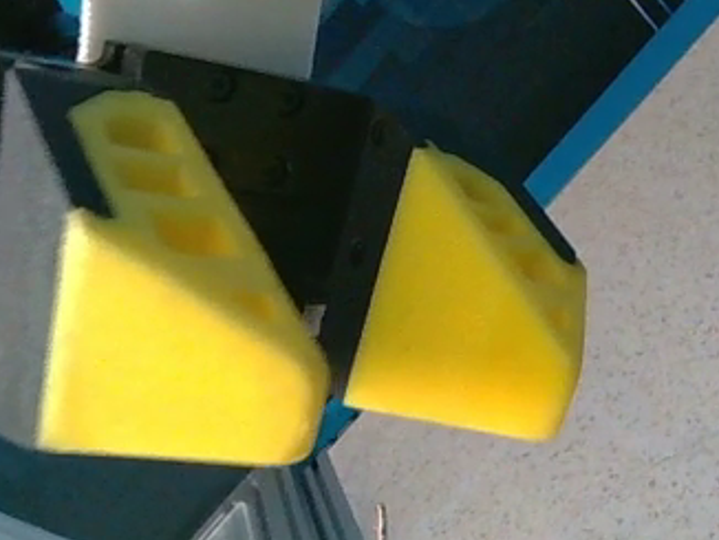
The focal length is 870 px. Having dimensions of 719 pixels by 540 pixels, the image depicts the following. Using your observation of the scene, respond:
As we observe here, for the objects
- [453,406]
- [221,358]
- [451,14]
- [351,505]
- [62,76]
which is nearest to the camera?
[221,358]

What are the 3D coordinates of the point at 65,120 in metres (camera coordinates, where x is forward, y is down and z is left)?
(0.124, -0.021, 0.041)

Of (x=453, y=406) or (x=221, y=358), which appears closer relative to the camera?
(x=221, y=358)

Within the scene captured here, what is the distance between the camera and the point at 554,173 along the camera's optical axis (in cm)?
78.4

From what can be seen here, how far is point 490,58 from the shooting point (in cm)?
77.2

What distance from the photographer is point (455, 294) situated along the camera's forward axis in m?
0.160

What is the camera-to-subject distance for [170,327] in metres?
0.106

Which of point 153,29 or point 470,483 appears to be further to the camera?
point 470,483

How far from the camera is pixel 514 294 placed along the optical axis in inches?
5.80

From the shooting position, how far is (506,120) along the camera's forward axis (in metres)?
0.793

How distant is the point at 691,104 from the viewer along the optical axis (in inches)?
26.32

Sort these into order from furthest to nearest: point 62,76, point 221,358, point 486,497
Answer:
1. point 486,497
2. point 62,76
3. point 221,358

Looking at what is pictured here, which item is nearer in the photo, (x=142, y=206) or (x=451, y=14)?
(x=142, y=206)

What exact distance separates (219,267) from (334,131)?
7.8 centimetres

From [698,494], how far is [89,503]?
1.889 ft

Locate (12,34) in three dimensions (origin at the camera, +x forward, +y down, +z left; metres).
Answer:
(0.215, -0.057, 0.084)

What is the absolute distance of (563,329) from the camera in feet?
0.473

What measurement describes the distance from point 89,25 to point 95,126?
0.150 feet

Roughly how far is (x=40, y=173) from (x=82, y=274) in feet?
0.060

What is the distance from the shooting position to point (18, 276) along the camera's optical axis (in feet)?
0.396

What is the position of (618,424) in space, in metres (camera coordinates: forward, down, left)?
(0.512, 0.093, -0.156)

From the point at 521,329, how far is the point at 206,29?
82mm

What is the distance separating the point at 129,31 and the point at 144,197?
0.059m
